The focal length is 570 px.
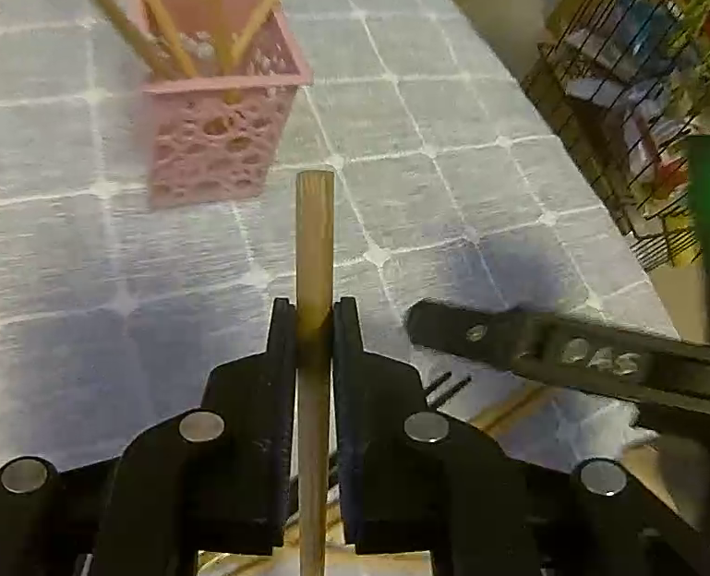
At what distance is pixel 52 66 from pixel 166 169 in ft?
0.44

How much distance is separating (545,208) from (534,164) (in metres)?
0.04

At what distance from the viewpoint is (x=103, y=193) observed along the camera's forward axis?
0.29 meters

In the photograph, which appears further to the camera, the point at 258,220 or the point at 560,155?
the point at 560,155

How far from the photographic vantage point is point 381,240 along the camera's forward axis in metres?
0.34

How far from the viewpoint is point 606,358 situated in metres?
0.17

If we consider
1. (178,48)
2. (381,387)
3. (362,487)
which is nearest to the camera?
(362,487)

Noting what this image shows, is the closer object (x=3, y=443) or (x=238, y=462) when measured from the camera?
(x=238, y=462)

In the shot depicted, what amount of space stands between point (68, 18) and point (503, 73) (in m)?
0.36

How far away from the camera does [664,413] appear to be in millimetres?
167

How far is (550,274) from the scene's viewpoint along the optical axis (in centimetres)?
37.6

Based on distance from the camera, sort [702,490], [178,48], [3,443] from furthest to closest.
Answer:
[178,48]
[3,443]
[702,490]

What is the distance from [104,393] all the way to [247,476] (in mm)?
206

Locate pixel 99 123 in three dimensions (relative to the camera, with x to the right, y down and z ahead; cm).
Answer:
(-15.5, -9.6, 30.9)

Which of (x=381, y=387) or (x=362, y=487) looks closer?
(x=362, y=487)

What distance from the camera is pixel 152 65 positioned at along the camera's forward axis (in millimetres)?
223

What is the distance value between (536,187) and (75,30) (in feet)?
1.17

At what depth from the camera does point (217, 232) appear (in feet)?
1.02

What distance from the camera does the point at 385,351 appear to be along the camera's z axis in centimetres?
31.3

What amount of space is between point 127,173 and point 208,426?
263mm

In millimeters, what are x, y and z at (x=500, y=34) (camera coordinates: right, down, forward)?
(310, -509, 1061)

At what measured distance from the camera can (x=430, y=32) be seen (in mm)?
451

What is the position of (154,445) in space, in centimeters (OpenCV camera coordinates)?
(-2.7, 2.3, 7.4)
